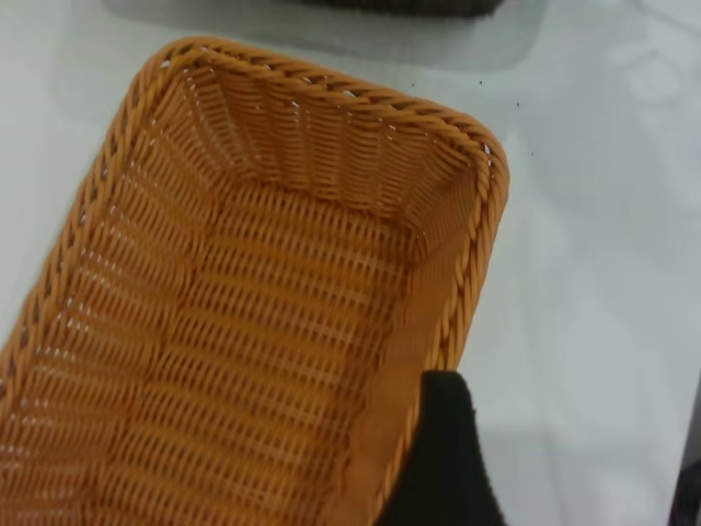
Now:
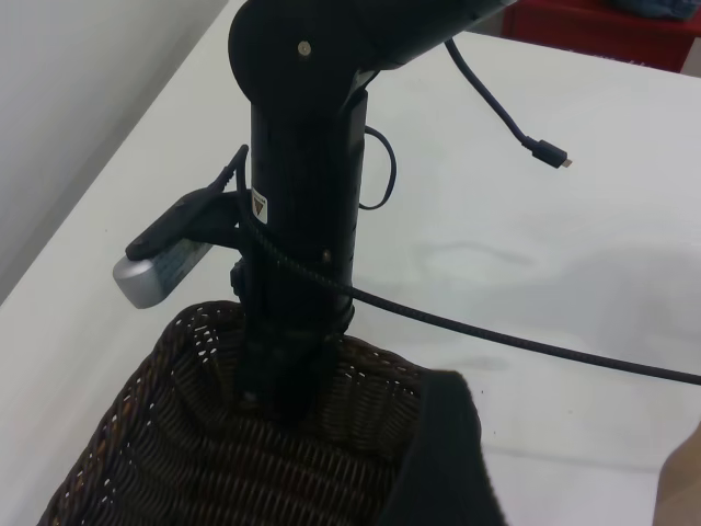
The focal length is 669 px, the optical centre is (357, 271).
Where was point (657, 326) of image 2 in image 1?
out of view
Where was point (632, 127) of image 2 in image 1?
out of view
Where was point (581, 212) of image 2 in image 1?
out of view
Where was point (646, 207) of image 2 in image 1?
out of view
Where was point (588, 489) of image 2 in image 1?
[634, 231]
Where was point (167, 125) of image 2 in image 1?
out of view
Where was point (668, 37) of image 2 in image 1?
out of view
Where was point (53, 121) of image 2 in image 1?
out of view
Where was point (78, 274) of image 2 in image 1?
out of view
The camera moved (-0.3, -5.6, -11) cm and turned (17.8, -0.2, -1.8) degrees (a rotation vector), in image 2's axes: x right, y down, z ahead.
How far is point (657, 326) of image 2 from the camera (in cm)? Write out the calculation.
In image 1: out of view, so can't triangulate
Depth ≈ 60.9 cm
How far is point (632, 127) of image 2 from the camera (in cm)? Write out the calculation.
In image 1: out of view, so can't triangulate
Depth ≈ 75.3 cm
